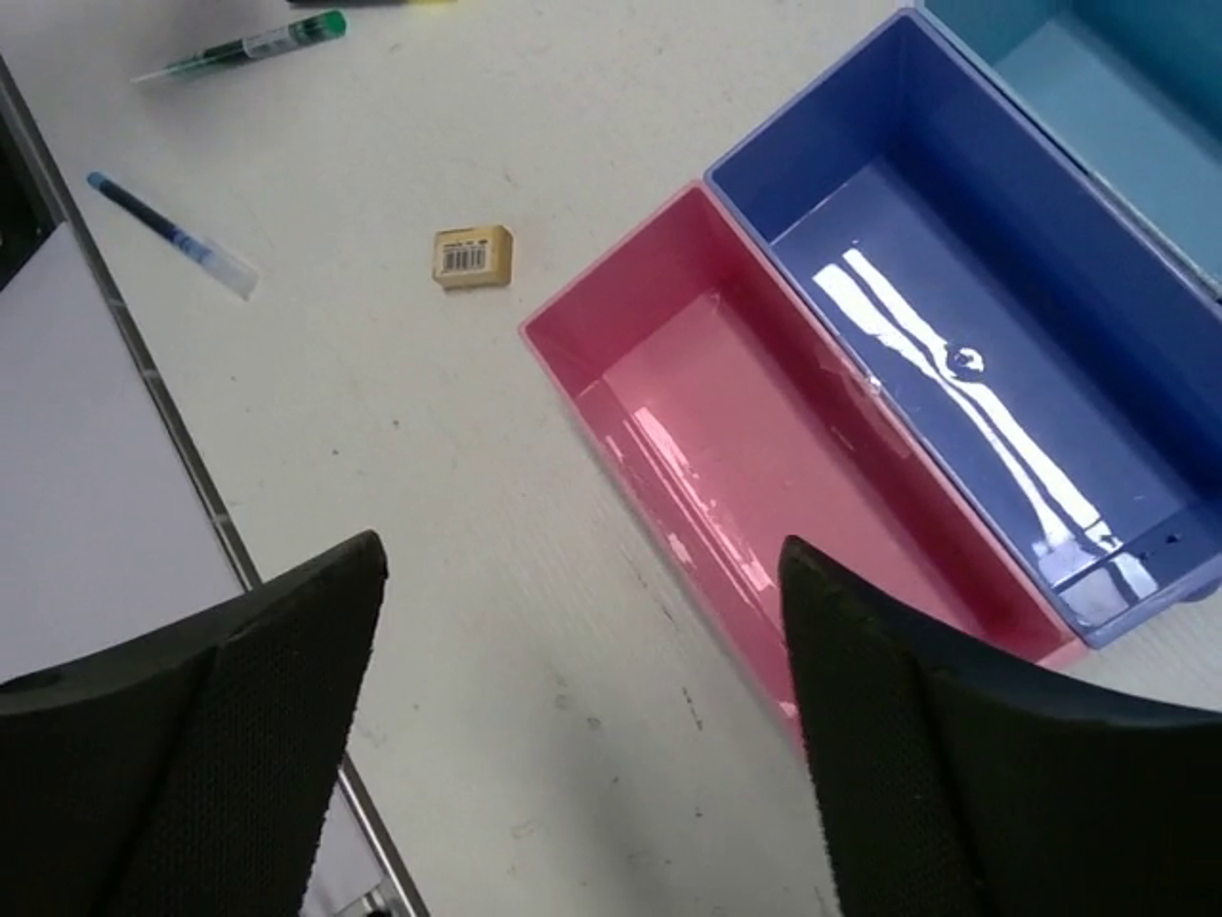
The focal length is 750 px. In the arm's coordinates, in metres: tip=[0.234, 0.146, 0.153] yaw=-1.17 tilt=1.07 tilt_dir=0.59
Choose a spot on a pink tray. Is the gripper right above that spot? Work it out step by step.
Pink tray: at (736, 421)
Where the gripper would land: (684, 565)
Error right in the picture: about 0.009 m
Error up in the picture: about 0.055 m
Picture right, in the arm's axes = (cos(yaw), sin(yaw)) = (cos(-1.17), sin(-1.17)) = (0.390, -0.921)
Picture up, in the arm's axes = (-sin(yaw), cos(yaw)) = (0.921, 0.390)
Move = error right * picture right + error up * picture up = 0.009 * (0.390, -0.921) + 0.055 * (0.921, 0.390) = (0.054, 0.013) m
Target = tip + move = (0.234, 0.146) + (0.054, 0.013) = (0.288, 0.159) m
Distance to move = sqrt(0.054^2 + 0.013^2) = 0.056 m
Lined up (within 0.02 m)? 0.056 >= 0.02, so no
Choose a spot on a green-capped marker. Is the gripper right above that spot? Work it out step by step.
Green-capped marker: at (325, 27)
Where the gripper would land: (684, 565)
Error right in the picture: about -0.193 m
Error up in the picture: about 0.271 m
Picture right, in the arm's axes = (cos(yaw), sin(yaw)) = (cos(-1.17), sin(-1.17)) = (0.390, -0.921)
Picture up, in the arm's axes = (-sin(yaw), cos(yaw)) = (0.921, 0.390)
Move = error right * picture right + error up * picture up = -0.193 * (0.390, -0.921) + 0.271 * (0.921, 0.390) = (0.174, 0.283) m
Target = tip + move = (0.234, 0.146) + (0.174, 0.283) = (0.408, 0.429) m
Distance to move = sqrt(0.174^2 + 0.283^2) = 0.332 m
Lined up (within 0.02 m)? 0.332 >= 0.02, so no
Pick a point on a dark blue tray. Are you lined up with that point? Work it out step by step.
Dark blue tray: at (1041, 348)
Where the gripper would land: (684, 565)
Error right in the picture: about 0.114 m
Error up in the picture: about 0.073 m
Picture right, in the arm's axes = (cos(yaw), sin(yaw)) = (cos(-1.17), sin(-1.17)) = (0.390, -0.921)
Picture up, in the arm's axes = (-sin(yaw), cos(yaw)) = (0.921, 0.390)
Move = error right * picture right + error up * picture up = 0.114 * (0.390, -0.921) + 0.073 * (0.921, 0.390) = (0.112, -0.077) m
Target = tip + move = (0.234, 0.146) + (0.112, -0.077) = (0.346, 0.069) m
Distance to move = sqrt(0.112^2 + (-0.077)^2) = 0.136 m
Lined up (within 0.02 m)? 0.136 >= 0.02, so no
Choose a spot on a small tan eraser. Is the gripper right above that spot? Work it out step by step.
Small tan eraser: at (472, 256)
Where the gripper would land: (684, 565)
Error right in the picture: about -0.101 m
Error up in the picture: about 0.132 m
Picture right, in the arm's axes = (cos(yaw), sin(yaw)) = (cos(-1.17), sin(-1.17)) = (0.390, -0.921)
Picture up, in the arm's axes = (-sin(yaw), cos(yaw)) = (0.921, 0.390)
Move = error right * picture right + error up * picture up = -0.101 * (0.390, -0.921) + 0.132 * (0.921, 0.390) = (0.082, 0.145) m
Target = tip + move = (0.234, 0.146) + (0.082, 0.145) = (0.316, 0.291) m
Distance to move = sqrt(0.082^2 + 0.145^2) = 0.167 m
Lined up (within 0.02 m)? 0.167 >= 0.02, so no
